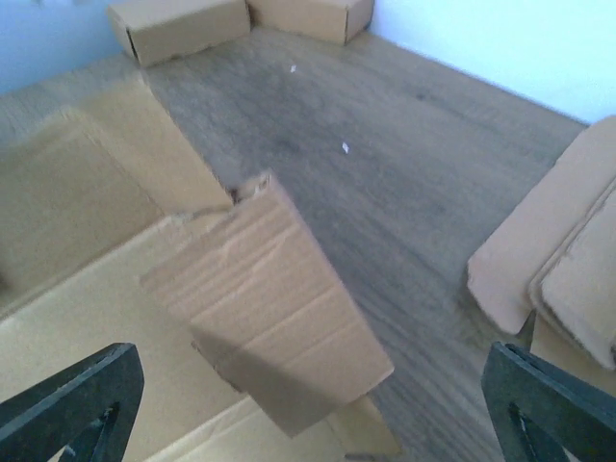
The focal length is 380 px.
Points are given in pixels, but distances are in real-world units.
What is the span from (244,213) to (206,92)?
0.423 meters

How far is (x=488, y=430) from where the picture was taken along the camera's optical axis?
237mm

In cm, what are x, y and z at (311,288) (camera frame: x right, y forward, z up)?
(0.2, 12.3, -1.9)

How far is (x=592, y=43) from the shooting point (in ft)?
1.377

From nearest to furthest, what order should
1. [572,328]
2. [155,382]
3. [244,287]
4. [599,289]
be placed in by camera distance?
[244,287]
[155,382]
[572,328]
[599,289]

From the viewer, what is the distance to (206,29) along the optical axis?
54.7 centimetres

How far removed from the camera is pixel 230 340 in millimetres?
119

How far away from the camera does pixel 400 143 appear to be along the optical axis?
41.8 centimetres

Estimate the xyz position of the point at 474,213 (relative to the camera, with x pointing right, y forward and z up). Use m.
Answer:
(0.158, 0.352, 0.017)

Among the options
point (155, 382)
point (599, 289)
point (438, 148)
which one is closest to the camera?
point (155, 382)

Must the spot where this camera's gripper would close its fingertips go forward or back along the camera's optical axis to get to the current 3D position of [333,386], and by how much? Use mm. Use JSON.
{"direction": "forward", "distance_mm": 35}

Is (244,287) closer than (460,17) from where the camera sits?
Yes

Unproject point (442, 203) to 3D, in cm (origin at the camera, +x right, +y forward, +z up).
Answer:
(13.1, 36.1, 2.6)

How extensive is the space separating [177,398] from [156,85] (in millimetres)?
453

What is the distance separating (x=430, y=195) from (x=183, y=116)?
0.986 feet

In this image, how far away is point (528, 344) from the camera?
0.271 m

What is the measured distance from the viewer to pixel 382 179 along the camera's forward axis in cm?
38.2

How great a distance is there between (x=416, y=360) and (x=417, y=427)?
4.4 cm

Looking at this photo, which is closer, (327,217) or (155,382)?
(155,382)

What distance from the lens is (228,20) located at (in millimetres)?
560

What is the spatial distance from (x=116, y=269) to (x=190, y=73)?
44.2cm

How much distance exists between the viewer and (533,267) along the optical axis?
12.16 inches

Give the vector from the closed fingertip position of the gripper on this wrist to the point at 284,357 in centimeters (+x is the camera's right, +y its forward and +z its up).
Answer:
(-0.9, 2.8, -0.7)

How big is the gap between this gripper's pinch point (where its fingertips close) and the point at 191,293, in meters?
0.044

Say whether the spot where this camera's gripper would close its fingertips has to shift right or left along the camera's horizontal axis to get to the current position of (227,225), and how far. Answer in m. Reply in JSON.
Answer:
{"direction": "left", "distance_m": 0.026}

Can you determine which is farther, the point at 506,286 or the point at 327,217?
the point at 327,217

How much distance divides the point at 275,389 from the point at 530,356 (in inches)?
3.06
